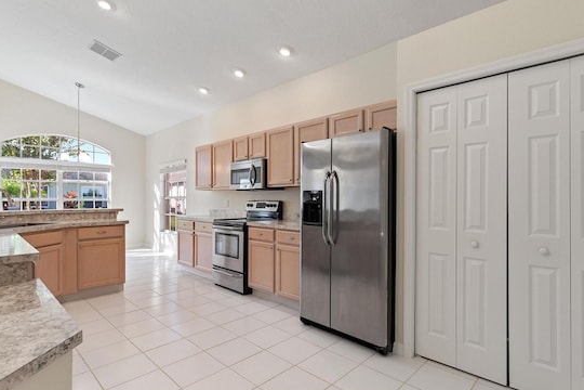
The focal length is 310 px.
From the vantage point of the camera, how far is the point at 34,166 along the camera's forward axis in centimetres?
666

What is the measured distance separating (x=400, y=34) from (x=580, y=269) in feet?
7.57

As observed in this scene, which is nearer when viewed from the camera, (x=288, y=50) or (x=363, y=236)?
(x=363, y=236)

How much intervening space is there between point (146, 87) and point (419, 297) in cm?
505

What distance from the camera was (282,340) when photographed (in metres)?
2.73

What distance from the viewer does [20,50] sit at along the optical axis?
190 inches

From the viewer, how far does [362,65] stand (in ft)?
10.9

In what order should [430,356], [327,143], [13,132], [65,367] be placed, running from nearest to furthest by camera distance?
[65,367] < [430,356] < [327,143] < [13,132]

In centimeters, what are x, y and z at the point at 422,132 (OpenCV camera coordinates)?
(104, -50, 244)

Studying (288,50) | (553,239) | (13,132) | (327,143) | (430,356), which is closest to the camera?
(553,239)

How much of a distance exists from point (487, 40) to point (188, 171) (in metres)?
5.52

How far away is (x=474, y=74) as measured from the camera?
2.16m

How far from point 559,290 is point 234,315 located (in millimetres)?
2785

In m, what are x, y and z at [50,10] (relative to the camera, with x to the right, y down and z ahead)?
(-2.69, -2.06, 3.63)

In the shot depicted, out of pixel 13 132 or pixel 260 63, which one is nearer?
pixel 260 63

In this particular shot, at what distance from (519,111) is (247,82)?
11.1 feet

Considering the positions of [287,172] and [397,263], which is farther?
[287,172]

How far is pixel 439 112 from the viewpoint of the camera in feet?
7.75

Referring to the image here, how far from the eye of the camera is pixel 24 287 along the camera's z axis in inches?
50.8

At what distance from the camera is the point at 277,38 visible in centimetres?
325

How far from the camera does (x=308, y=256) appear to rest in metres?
2.99

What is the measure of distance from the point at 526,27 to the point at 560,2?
199 millimetres

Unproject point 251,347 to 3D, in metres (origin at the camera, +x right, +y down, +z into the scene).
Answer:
(-0.33, 1.27, 2.62)
